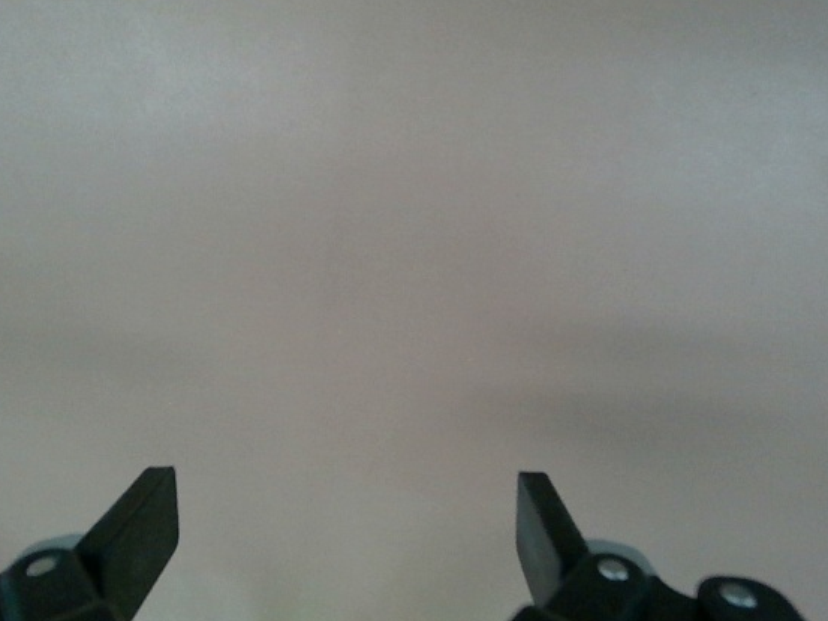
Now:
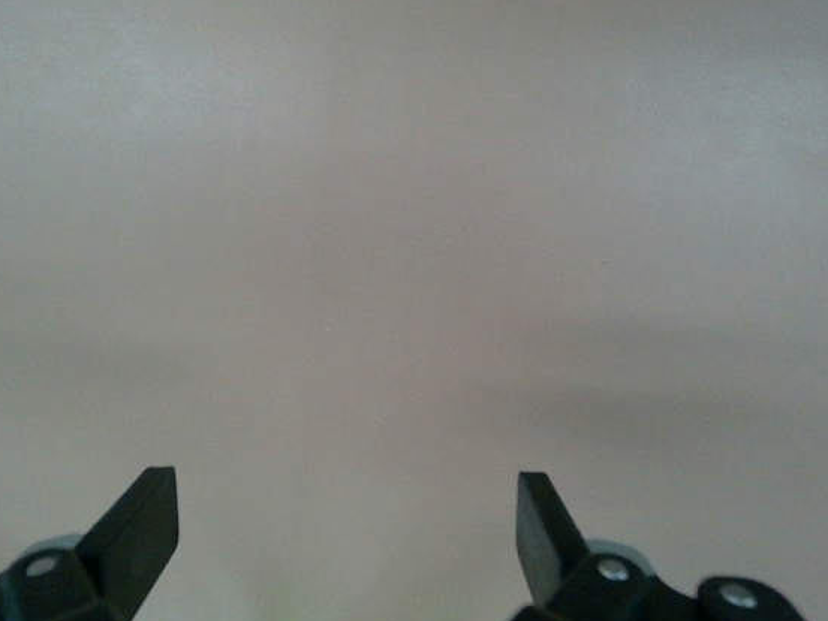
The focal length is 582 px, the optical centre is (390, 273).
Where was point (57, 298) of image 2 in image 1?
[63, 293]
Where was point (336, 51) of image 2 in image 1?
[355, 46]
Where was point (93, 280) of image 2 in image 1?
[100, 276]
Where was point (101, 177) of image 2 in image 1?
[111, 170]
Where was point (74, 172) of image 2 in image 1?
[83, 165]
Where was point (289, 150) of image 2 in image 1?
[305, 147]
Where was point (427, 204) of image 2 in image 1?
[445, 205]
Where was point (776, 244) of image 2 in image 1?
[803, 254]
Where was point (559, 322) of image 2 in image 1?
[577, 329]
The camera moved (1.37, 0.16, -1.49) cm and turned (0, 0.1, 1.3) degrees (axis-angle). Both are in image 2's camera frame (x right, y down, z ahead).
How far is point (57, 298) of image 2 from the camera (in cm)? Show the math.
Match in image 1: (63, 293)
Lens distortion: small
With the camera's turn undone = (63, 293) rotated by (0, -0.1, -1.3) degrees = (62, 300)
Shift in x = 62 - 57 = 5 px, too small to triangulate
Depth by eye ~ 60.7 cm
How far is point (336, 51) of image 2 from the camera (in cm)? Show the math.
Match in image 1: (355, 46)
Lens distortion: small
With the camera's turn undone = (355, 46) rotated by (0, -0.1, -1.3) degrees = (349, 47)
Shift in x = 349 - 336 = 13 px
Pixels from centre = 349 - 390 = -41 px
Depth = (focal length * move right - pixels from centre * move ahead) / shift = (582 * 1.37 - (-41) * (-1.49)) / 13 = (797.34 - 61.09) / 13 = 736.25 / 13 = 56.6 cm
